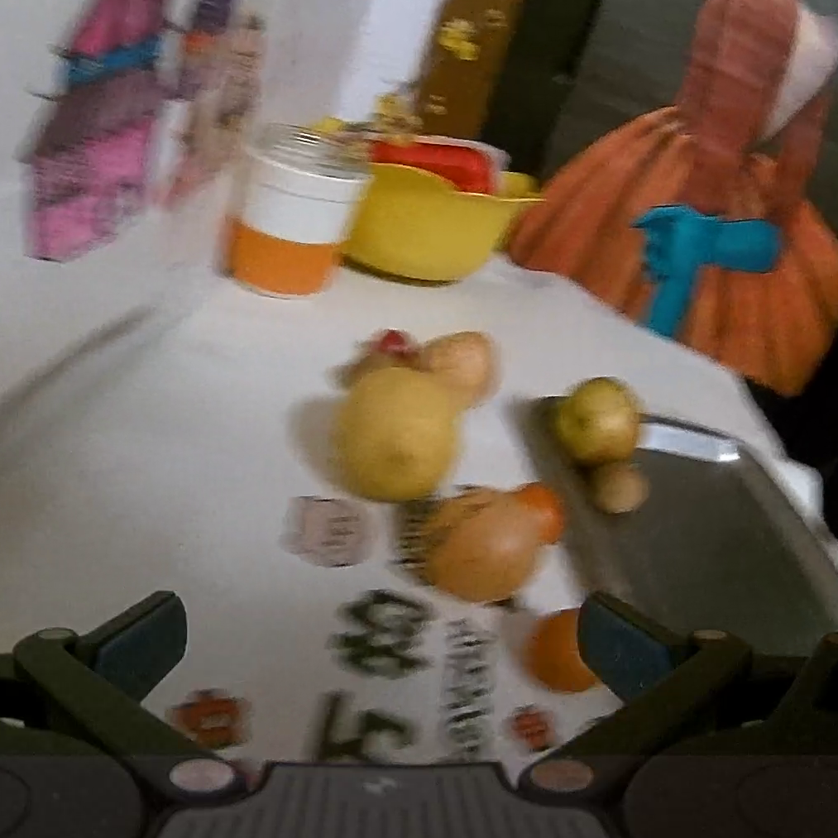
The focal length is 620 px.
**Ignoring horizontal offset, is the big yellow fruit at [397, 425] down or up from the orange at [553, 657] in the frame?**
up

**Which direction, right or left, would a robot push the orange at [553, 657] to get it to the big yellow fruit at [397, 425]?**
left

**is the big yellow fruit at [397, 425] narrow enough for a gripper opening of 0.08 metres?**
yep

